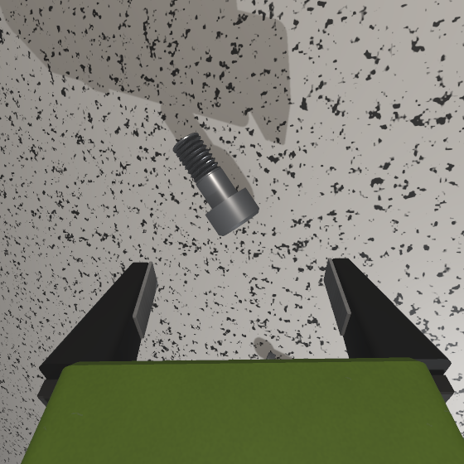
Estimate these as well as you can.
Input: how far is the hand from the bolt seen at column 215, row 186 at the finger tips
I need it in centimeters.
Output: 6.6 cm.
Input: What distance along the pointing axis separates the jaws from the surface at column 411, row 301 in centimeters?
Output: 2.4 cm.
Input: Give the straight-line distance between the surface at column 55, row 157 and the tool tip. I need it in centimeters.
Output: 20.2 cm.
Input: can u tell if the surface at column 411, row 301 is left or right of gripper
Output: Right.
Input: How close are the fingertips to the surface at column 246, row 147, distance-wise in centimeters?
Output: 9.2 cm.
